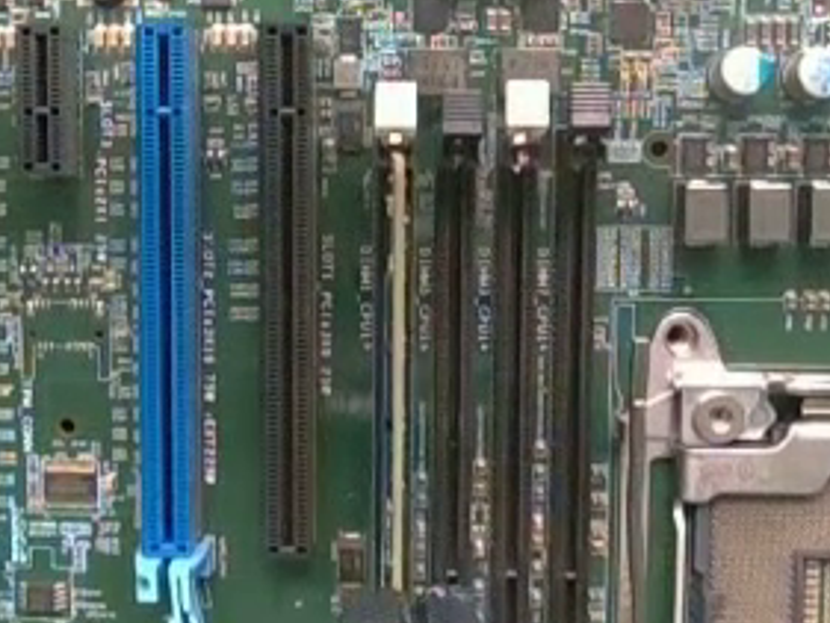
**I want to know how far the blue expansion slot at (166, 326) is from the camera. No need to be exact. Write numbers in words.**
two hundred one millimetres

